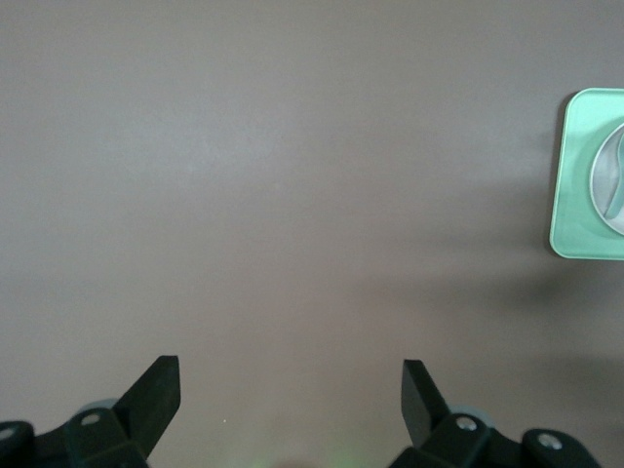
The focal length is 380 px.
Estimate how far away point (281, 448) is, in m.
0.673
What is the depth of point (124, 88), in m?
0.603
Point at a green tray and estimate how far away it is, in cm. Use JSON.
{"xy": [583, 233], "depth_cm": 60.9}
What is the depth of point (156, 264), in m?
0.639
